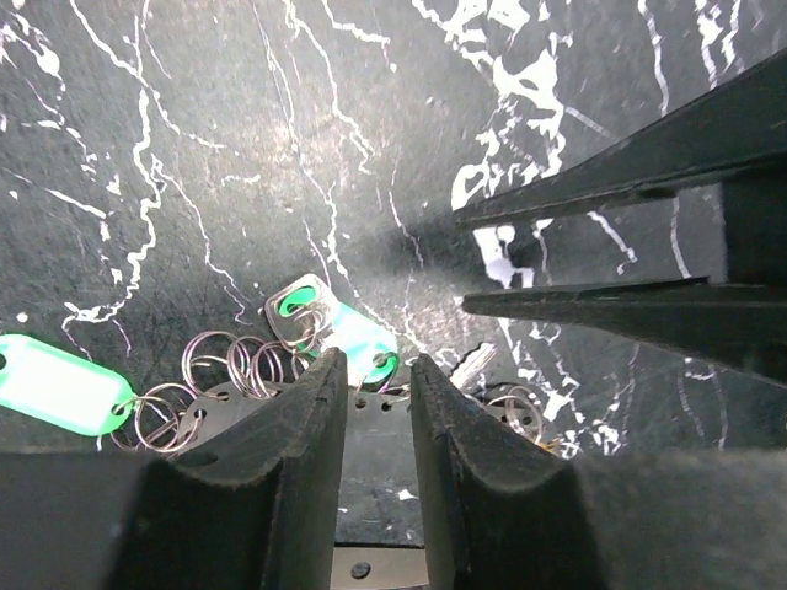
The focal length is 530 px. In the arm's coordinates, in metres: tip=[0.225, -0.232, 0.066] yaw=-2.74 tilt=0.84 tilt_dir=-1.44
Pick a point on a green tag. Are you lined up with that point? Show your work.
Green tag: at (27, 375)
Going straight down, the gripper lands at: (339, 337)
Gap right in the picture ≈ -0.102 m
Gap up in the picture ≈ -0.008 m
Picture right, in the arm's axes = (cos(yaw), sin(yaw)) = (cos(-2.74), sin(-2.74)) = (-0.920, -0.391)
Picture up, in the arm's axes = (-sin(yaw), cos(yaw)) = (0.391, -0.920)
Move = gap right · picture right + gap up · picture up = -0.102 · (-0.920, -0.391) + (-0.008) · (0.391, -0.920) = (0.091, 0.047) m
Goal = tip + move = (0.225, -0.232) + (0.091, 0.047) = (0.316, -0.185) m
Length of the move = √(0.091² + 0.047²) = 0.102 m
Lined up (within 0.02 m)? 0.102 ≥ 0.02, so no
